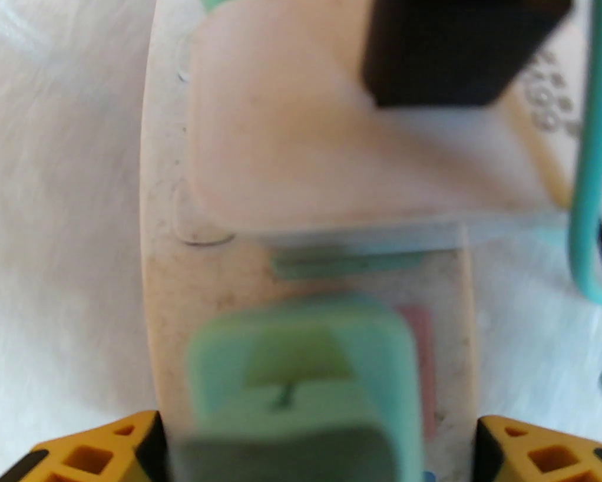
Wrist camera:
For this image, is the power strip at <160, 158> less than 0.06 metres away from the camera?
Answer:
No
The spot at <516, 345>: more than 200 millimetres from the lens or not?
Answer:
No
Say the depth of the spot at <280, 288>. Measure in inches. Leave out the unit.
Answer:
3.2
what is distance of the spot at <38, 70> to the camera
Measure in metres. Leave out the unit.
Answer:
0.130
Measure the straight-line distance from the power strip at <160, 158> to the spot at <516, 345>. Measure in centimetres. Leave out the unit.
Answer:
11.6
